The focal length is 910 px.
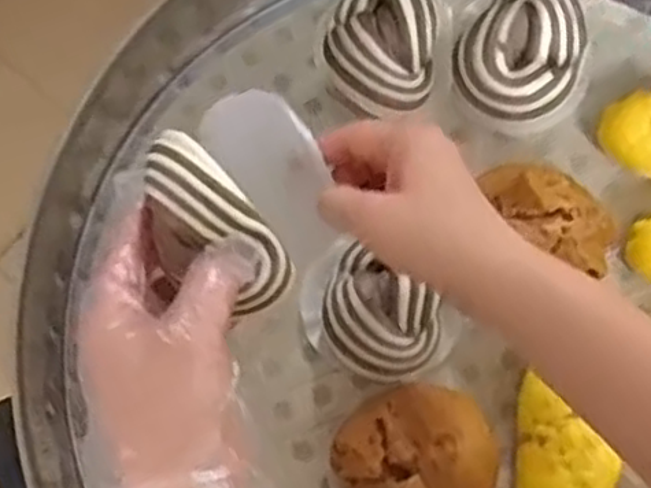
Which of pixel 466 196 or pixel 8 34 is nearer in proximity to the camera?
pixel 466 196

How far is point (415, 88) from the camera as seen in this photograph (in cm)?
55.6

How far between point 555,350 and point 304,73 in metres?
0.274

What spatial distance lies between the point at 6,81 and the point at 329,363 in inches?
44.19

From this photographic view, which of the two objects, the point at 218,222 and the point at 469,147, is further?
the point at 469,147

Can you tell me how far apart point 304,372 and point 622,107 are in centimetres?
25.4

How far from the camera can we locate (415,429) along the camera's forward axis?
0.489 m

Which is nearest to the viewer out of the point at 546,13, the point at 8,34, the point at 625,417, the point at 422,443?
the point at 625,417

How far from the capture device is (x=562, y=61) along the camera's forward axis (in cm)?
54.8

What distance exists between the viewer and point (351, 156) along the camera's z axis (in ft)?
1.475

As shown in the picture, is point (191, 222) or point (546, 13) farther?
point (546, 13)

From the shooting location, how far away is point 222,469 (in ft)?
1.163

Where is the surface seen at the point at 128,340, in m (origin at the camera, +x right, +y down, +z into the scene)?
(-0.082, 0.040, 0.380)

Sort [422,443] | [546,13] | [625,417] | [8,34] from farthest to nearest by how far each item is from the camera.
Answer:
[8,34] > [546,13] > [422,443] > [625,417]

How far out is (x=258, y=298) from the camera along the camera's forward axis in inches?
16.22

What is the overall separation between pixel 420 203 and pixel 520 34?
189 millimetres

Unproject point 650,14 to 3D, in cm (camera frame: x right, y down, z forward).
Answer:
(21.1, -14.9, 58.6)

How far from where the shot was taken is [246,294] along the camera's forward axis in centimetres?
40.8

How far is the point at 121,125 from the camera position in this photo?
0.580 m

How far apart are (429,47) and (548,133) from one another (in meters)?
0.093

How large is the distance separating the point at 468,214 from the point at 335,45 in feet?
0.633

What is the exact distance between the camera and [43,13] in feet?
4.845

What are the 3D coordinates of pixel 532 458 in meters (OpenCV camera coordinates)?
(0.117, 0.121, 0.510)
